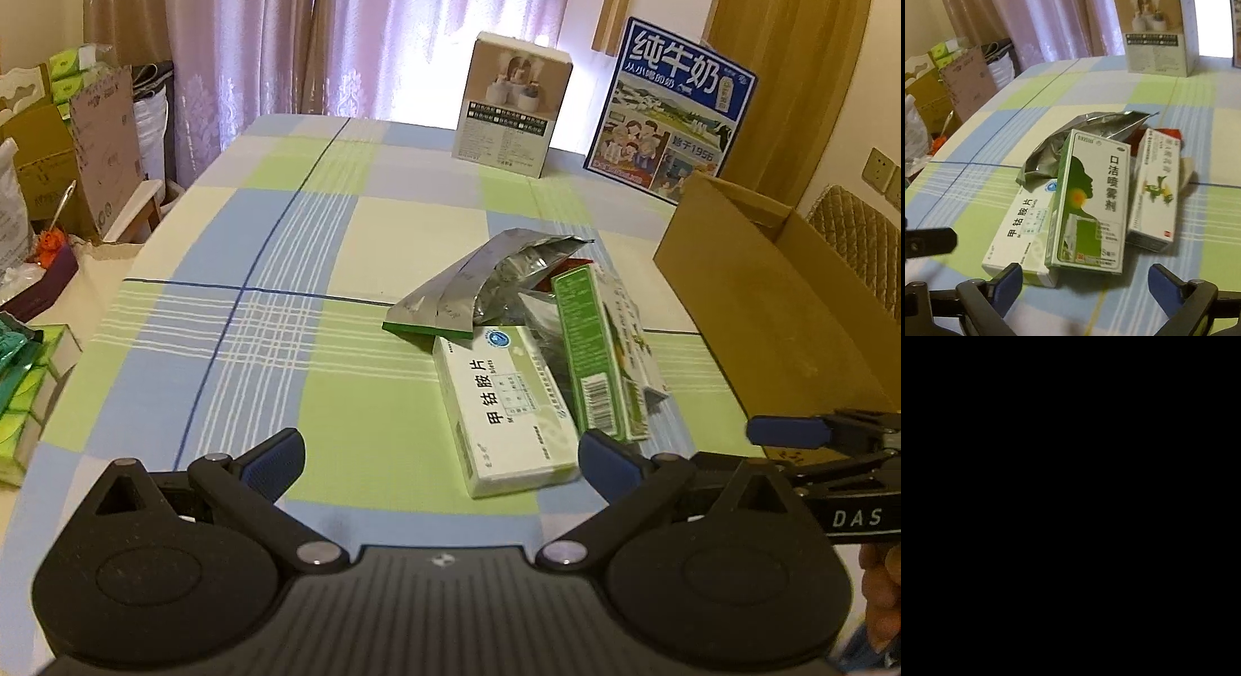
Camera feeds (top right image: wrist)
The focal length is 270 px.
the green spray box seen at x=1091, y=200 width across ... 5.7 cm
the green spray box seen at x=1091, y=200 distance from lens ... 20.1 cm
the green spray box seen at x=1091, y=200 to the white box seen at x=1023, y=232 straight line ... 7.9 cm
